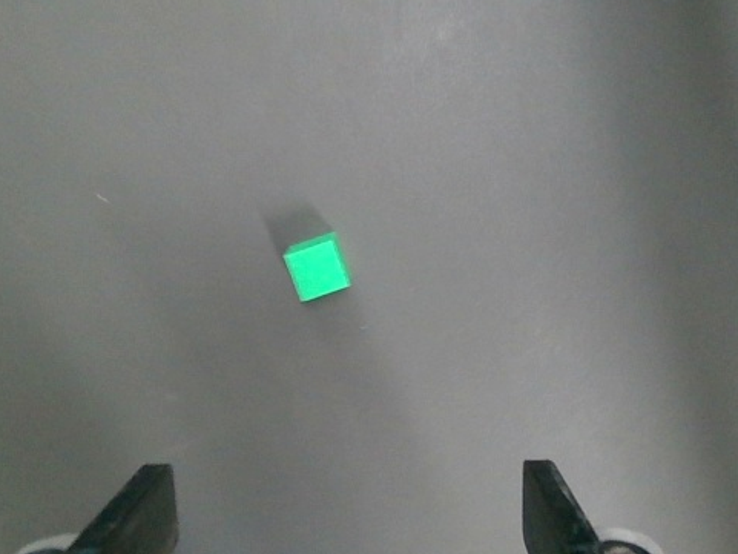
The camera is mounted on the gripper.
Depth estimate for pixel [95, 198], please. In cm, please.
Around 42.9 centimeters.
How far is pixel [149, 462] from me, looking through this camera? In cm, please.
Depth: 48.2 centimeters.
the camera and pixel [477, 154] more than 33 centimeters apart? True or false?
True.
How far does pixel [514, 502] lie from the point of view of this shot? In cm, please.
It's about 49.8 centimeters away.
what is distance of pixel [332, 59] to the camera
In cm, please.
40.6 centimeters from the camera.
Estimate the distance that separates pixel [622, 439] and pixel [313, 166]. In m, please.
Roughly 0.333 meters in a straight line.
